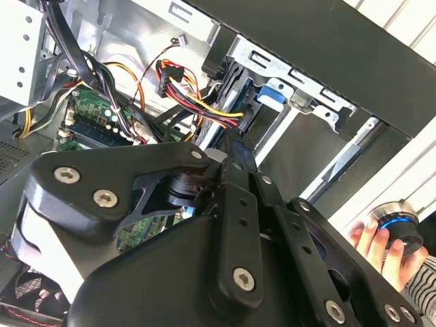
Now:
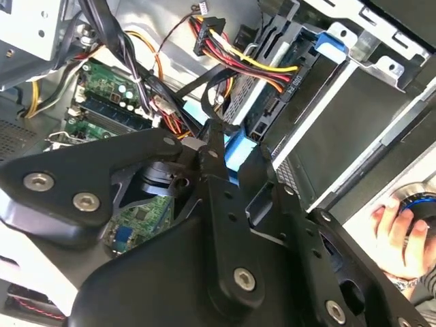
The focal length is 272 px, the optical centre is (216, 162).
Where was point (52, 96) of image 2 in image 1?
[44, 117]
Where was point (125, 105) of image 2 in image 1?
[110, 127]
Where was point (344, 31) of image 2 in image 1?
[281, 85]
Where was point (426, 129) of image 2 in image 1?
[360, 169]
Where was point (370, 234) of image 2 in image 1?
hidden
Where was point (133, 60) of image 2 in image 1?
[112, 92]
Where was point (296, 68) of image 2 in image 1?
[242, 114]
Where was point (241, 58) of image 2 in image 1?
[197, 103]
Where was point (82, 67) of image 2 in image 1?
[71, 93]
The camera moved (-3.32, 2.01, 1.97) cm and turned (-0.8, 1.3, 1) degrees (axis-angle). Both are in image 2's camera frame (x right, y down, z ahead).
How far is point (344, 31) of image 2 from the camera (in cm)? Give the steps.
In image 1: (281, 85)
Lens distortion: small
Without the rotation = (281, 85) rotated by (0.8, -1.3, -1) degrees = (273, 80)
Disparity in x = 273 - 344 = -71 px
Pixels from centre = 273 - 216 = 57 px
Depth = (focal length · move right - pixels from centre · move ahead) / disparity = (272 · (-3.32) - 57 · 1.97) / (-71) = (-903.04 - 112.29) / (-71) = -1015.33 / (-71) = 14.3 cm
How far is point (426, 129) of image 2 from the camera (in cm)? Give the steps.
In image 1: (360, 169)
Lens distortion: small
Without the rotation = (360, 169) rotated by (0.8, -1.3, -1) degrees = (352, 163)
Disparity in x = 352 - 426 = -74 px
Pixels from centre = 352 - 216 = 136 px
Depth = (focal length · move right - pixels from centre · move ahead) / disparity = (272 · (-3.32) - 136 · 1.97) / (-74) = (-903.04 - 267.92) / (-74) = -1170.96 / (-74) = 15.8 cm
